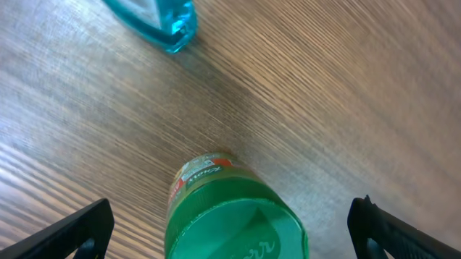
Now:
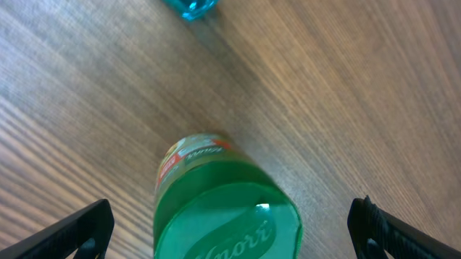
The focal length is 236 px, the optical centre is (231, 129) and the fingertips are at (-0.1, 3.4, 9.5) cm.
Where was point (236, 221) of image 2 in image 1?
[237, 238]
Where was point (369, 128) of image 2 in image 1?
[373, 119]
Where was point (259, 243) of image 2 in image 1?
[265, 255]
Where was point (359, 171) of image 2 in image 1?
[374, 164]
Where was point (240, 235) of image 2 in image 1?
[244, 250]
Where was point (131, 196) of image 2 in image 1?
[147, 224]
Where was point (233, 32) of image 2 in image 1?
[215, 55]
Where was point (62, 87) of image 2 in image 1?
[71, 136]
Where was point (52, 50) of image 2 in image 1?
[58, 104]
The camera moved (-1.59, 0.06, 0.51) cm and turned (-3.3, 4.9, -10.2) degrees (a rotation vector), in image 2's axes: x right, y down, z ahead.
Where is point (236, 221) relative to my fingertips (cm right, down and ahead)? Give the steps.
In image 1: (237, 238)
Lens distortion: small
With the camera's turn undone = (237, 238) rotated by (3.3, -4.9, 10.2) degrees = (199, 220)
Shift in x = 199 − 236 = -37 px
Pixels from centre = 199 − 231 = -32 px
Depth = (focal length × move right − pixels from centre × move ahead) / shift = (236 × (-1.59) − (-32) × 0.51) / (-37) = (-375.24 − (-16.32)) / (-37) = -358.92 / (-37) = 9.7 cm
Right of the camera = (x − centre x) × depth / focal length = (236 − 231) × 9.7 / 236 = 0.2 cm
Down from the camera = (y − centre y) × depth / focal length = (221 − 129) × 9.7 / 236 = 3.8 cm
From the fingertips = (right, down, depth) − fingertips = (0.2, 3.8, 9.7) − (-0.1, 3.4, 9.5) = (0.3, 0.4, 0.2) cm
Is that point where the fingertips would close? yes
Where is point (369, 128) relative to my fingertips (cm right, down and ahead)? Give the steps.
In image 1: (373, 119)
Lens distortion: small
With the camera's turn undone = (373, 119) rotated by (3.3, -4.9, 10.2) degrees = (348, 129)
Shift in x = 348 − 369 = -21 px
Pixels from centre = 348 − 231 = 117 px
Depth = (focal length × move right − pixels from centre × move ahead) / shift = (236 × (-1.59) − 117 × 0.51) / (-21) = (-375.24 − 59.67) / (-21) = -434.91 / (-21) = 20.7 cm
Right of the camera = (x − centre x) × depth / focal length = (369 − 231) × 20.7 / 236 = 12.1 cm
Down from the camera = (y − centre y) × depth / focal length = (128 − 129) × 20.7 / 236 = -0.1 cm
From the fingertips = (right, down, depth) − fingertips = (12.1, -0.1, 20.7) − (-0.1, 3.4, 9.5) = (12.2, -3.5, 11.2) cm
Is that point where the fingertips would close? no
